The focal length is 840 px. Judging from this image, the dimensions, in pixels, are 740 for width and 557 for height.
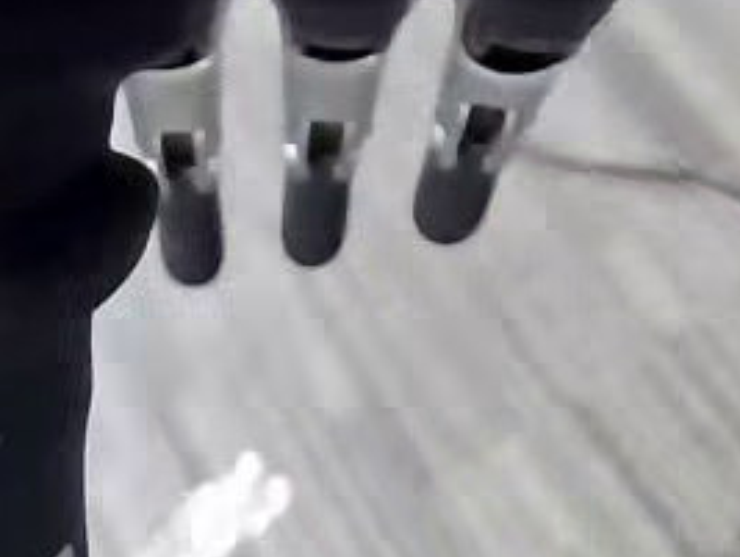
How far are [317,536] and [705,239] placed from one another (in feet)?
1.07

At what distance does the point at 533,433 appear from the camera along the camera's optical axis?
0.56 m

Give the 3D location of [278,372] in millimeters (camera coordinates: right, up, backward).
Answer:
(-70, -71, -628)

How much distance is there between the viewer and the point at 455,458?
56.8 cm

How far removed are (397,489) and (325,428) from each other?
70 millimetres

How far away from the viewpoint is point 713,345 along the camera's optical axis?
54.5 centimetres

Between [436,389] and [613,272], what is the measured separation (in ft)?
0.46

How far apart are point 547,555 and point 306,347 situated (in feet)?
0.74

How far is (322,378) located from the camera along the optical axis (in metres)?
0.62

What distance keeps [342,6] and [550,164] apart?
509 mm

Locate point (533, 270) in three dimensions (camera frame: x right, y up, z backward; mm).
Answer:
(111, 4, -594)

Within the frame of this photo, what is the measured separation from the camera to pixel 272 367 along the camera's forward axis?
631mm

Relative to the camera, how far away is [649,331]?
55.7 centimetres

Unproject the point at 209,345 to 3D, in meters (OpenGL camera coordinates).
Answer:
(-0.127, -0.052, -0.653)

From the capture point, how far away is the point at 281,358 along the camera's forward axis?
2.072 feet

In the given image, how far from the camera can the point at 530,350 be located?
57.5 centimetres

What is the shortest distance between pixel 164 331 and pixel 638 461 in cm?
37.0

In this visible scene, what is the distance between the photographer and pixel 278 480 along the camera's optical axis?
0.60 m
